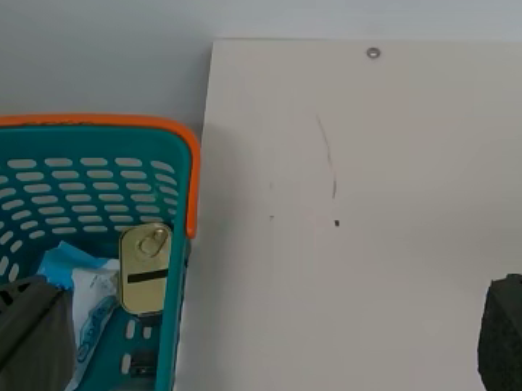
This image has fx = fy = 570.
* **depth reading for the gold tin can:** 59 cm
